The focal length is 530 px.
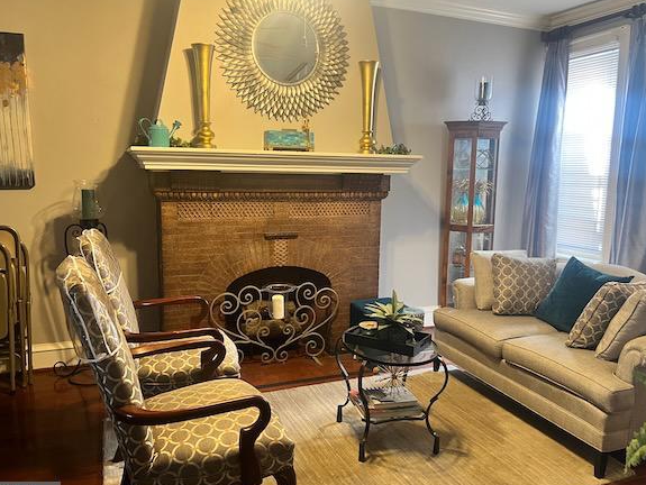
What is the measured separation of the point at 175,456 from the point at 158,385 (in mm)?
775

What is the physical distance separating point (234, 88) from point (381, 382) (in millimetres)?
2135

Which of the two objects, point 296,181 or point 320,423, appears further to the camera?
point 296,181

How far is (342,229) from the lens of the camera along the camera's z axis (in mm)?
3996

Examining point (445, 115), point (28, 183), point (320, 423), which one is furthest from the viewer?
point (445, 115)

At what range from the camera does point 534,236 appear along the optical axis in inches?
191

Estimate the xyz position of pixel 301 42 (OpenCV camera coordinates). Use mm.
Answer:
(-149, -1402, 3702)

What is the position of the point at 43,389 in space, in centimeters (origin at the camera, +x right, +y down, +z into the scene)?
(-177, 93, 338)

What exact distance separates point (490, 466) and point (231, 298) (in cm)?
209

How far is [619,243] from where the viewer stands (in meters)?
4.08

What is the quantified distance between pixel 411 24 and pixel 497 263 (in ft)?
7.25

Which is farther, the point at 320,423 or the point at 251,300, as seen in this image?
the point at 251,300

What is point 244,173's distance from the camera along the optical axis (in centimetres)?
366

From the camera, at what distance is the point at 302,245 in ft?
12.8

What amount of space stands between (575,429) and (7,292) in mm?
3316

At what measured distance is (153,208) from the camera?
382 cm

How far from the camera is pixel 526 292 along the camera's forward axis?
11.1 feet

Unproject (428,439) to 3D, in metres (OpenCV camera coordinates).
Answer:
(0.56, 1.04, 2.79)

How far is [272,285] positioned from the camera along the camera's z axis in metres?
3.80

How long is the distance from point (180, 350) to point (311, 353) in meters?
1.69

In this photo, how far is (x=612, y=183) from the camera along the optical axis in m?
4.26

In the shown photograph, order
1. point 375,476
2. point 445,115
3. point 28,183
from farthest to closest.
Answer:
point 445,115, point 28,183, point 375,476
